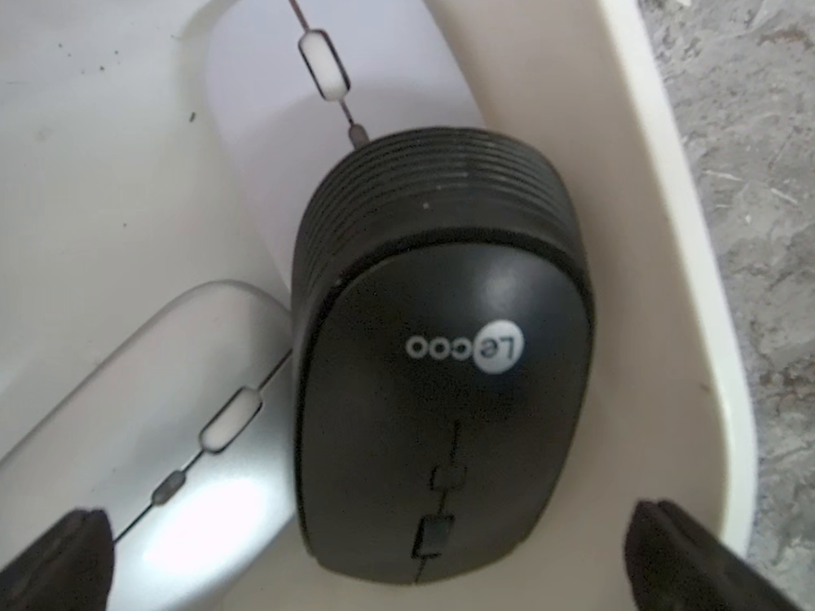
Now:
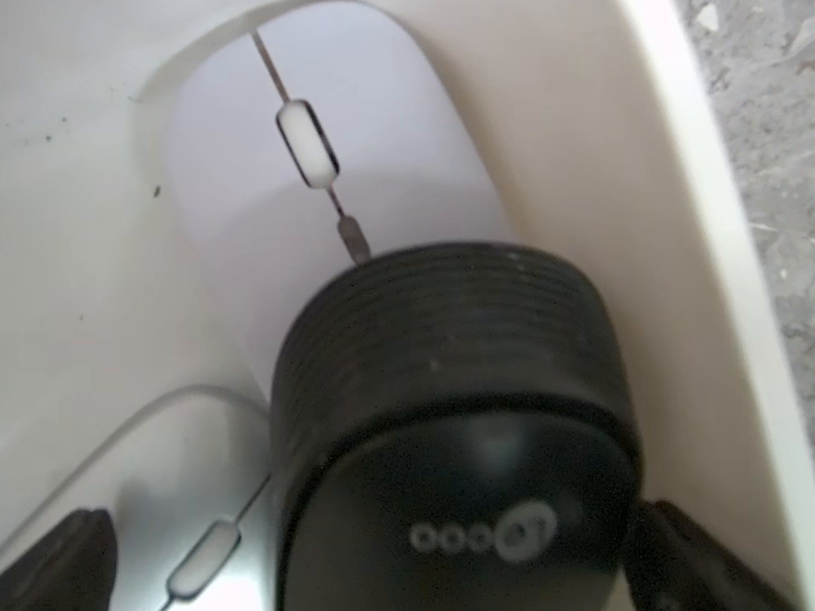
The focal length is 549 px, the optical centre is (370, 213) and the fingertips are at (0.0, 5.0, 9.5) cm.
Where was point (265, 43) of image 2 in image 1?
out of view
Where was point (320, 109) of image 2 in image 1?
[335, 37]
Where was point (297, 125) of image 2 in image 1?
[315, 49]
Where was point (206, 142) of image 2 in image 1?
[243, 71]
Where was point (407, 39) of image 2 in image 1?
out of view
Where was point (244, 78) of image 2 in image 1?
[272, 14]
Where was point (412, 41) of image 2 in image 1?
out of view
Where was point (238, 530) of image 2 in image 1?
[260, 397]
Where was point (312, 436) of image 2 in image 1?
[328, 267]
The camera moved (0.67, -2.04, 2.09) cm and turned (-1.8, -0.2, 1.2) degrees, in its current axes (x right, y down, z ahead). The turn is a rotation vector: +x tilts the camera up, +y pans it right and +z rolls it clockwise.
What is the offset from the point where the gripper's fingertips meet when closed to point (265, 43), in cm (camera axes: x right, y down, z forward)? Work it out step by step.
In image 1: out of view, so can't triangulate
Depth ≈ 10.3 cm
Right of the camera ≈ -2.0 cm
Down from the camera ≈ -3.0 cm
Offset = (right, down, depth) - fingertips = (-2.0, -3.0, 10.3) - (0.0, 5.0, 9.5) = (-2.0, -8.0, 0.8) cm
Between the fingers? no
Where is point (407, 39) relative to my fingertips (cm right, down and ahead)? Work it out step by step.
In image 1: out of view, so can't triangulate
Depth ≈ 10.8 cm
Right of the camera ≈ 0.7 cm
Down from the camera ≈ -3.2 cm
Offset = (right, down, depth) - fingertips = (0.7, -3.2, 10.8) - (0.0, 5.0, 9.5) = (0.7, -8.2, 1.3) cm
Between the fingers? no
